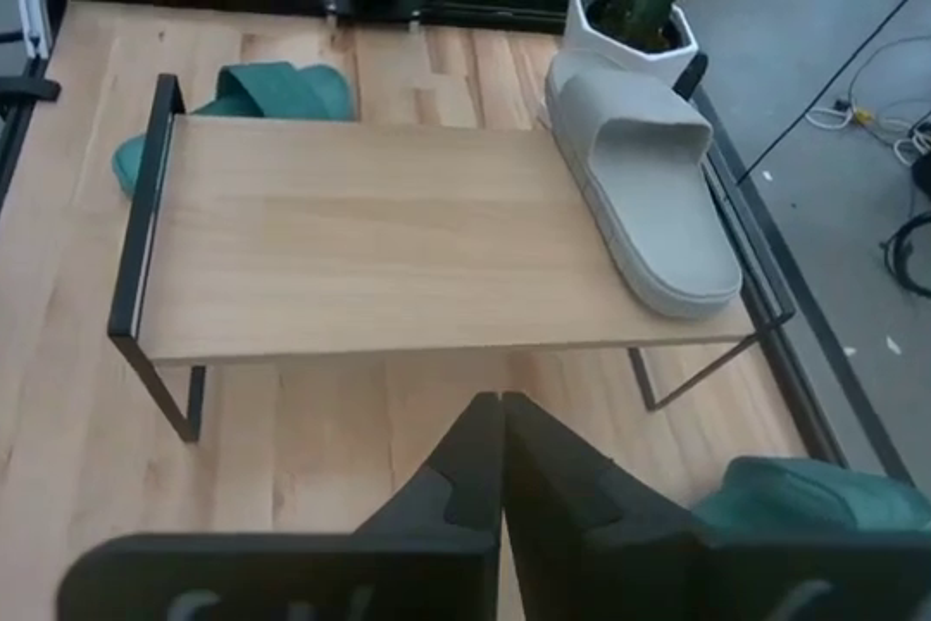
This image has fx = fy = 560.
[request] Which horizontal direction in the image must a gripper holding the black frame bar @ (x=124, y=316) go to deliver it to the light grey rubber slide, right or left?
[reply] right
[request] Going to the black frame bar after the light grey rubber slide, would the gripper head left or right?
[reply] left
